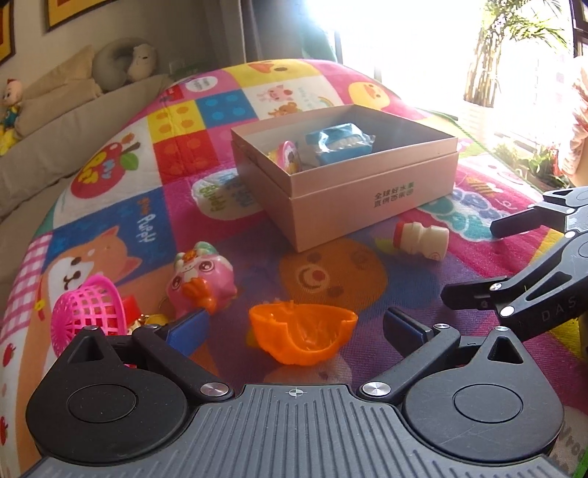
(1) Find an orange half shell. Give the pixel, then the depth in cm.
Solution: x=301, y=336, 13.6 cm
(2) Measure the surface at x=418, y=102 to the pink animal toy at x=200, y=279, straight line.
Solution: ~267.4 cm
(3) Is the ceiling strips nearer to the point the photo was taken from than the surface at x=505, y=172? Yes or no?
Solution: no ceiling strips visible
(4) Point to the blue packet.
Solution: x=340, y=141
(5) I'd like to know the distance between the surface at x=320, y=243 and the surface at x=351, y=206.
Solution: ~4.1 cm
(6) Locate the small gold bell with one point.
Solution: not in the image
